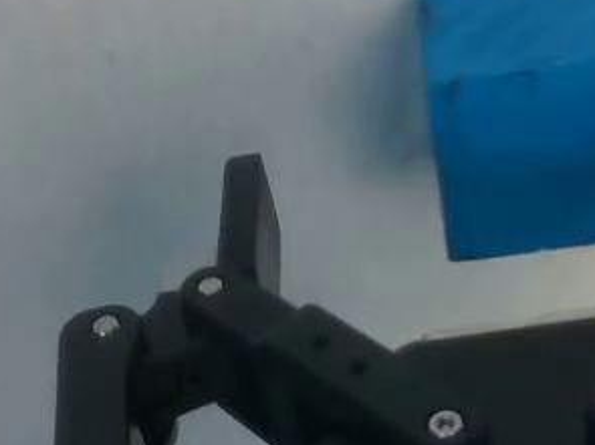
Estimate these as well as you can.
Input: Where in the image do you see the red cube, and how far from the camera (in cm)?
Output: I don't see any red cube in this image.
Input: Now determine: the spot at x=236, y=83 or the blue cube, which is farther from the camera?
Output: The spot at x=236, y=83 is deeper.
